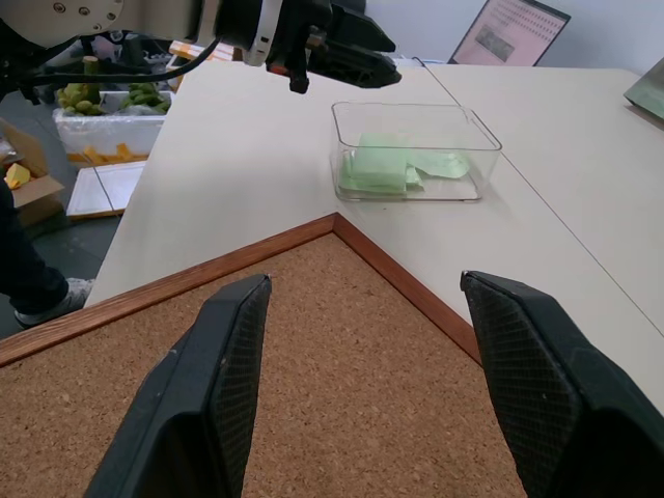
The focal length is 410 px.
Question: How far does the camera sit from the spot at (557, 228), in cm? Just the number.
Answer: 36.0

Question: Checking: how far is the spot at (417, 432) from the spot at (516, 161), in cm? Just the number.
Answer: 35.4

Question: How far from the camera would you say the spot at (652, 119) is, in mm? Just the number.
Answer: 578

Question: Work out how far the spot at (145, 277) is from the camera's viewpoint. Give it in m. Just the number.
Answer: 0.272

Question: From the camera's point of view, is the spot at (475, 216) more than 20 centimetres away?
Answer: Yes.

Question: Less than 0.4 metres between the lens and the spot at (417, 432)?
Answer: Yes.

